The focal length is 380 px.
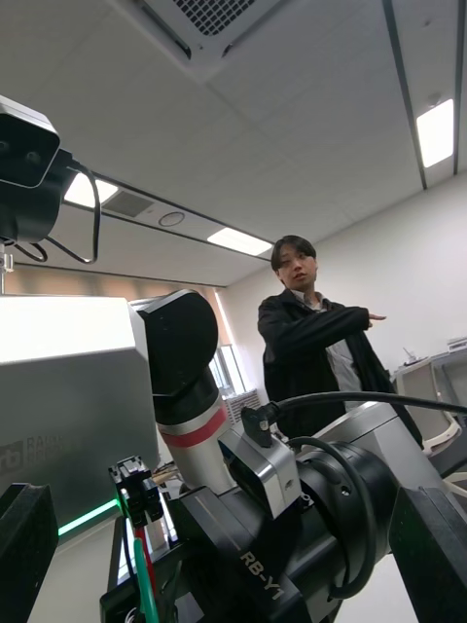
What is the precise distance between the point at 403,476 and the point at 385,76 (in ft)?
9.812

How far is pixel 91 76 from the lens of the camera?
191.6cm

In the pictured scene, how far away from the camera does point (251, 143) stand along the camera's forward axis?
286.9cm

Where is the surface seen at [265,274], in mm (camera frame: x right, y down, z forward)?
(591, -602, 6140)

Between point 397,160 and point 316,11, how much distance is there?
7.269 ft

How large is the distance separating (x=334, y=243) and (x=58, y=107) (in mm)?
4104

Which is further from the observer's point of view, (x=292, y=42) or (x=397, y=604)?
(x=292, y=42)

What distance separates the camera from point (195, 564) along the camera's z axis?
0.238 metres

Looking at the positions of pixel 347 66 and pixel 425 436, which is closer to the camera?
pixel 347 66

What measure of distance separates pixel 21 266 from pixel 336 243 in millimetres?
3980

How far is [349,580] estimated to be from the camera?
0.764ft

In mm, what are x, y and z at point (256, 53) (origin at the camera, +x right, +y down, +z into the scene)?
(154, -1417, 2066)

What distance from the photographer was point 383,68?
247.8 centimetres

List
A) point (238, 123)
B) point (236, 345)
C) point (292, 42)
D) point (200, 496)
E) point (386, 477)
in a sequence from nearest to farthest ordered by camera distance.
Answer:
point (200, 496) → point (386, 477) → point (292, 42) → point (238, 123) → point (236, 345)

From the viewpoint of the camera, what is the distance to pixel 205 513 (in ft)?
0.788

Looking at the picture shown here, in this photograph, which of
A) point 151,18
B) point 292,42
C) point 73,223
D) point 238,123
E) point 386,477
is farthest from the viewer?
point 73,223

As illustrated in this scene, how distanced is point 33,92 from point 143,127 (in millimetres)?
646

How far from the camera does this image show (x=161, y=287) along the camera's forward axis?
570.3cm

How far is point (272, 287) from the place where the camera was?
19.797 feet

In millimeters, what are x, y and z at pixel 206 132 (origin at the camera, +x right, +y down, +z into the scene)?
(-146, -1229, 2603)

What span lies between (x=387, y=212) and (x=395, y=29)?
2.997m

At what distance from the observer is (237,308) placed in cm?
636.1
